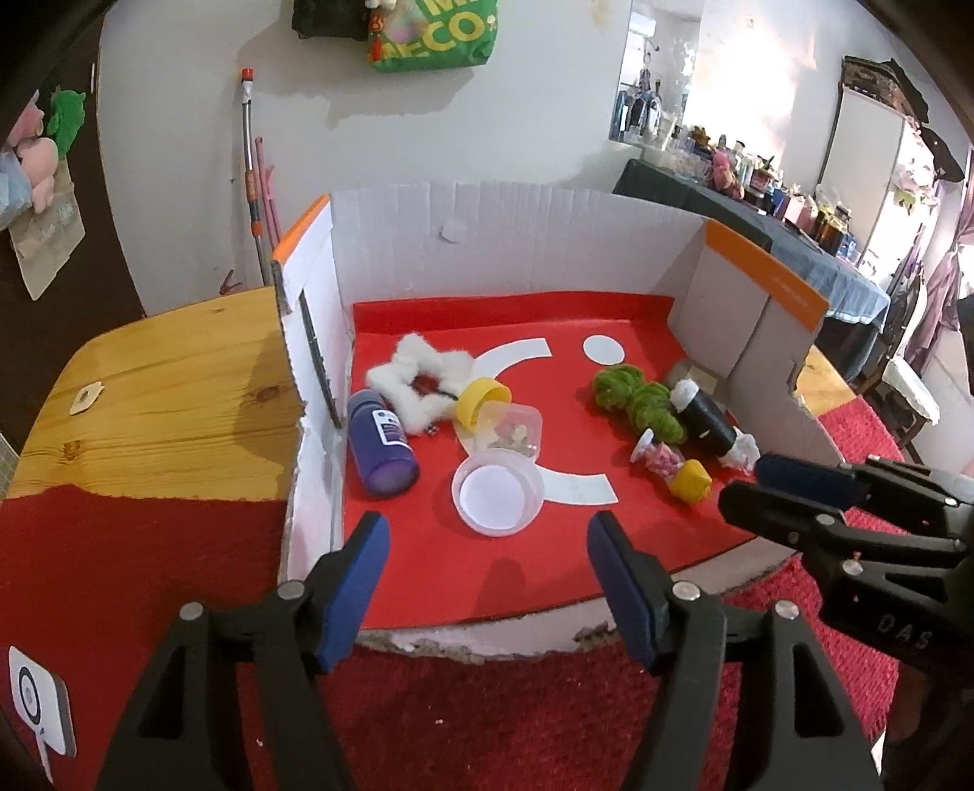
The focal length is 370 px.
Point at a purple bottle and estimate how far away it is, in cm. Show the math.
Pixel: (383, 457)
Edge pixels: (352, 454), (403, 431)
Apparent span = sqrt((403 - 352)**2 + (454 - 431)**2) = 56 px
Physical span ~ 2.6 cm
Depth = focal length * physical span / apparent span = 370 * 2.6 / 56 = 17.2 cm
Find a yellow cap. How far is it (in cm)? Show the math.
Pixel: (485, 388)
Edge pixels: (456, 418), (501, 383)
Apparent span = sqrt((501 - 456)**2 + (418 - 383)**2) = 57 px
Physical span ~ 2.9 cm
Depth = focal length * physical span / apparent span = 370 * 2.9 / 57 = 18.8 cm
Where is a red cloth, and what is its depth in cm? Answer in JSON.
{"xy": [559, 720], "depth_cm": 11.3}
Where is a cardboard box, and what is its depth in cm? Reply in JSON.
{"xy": [746, 317], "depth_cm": 21.2}
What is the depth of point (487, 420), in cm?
19.2
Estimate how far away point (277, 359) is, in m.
0.245
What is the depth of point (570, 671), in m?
0.128
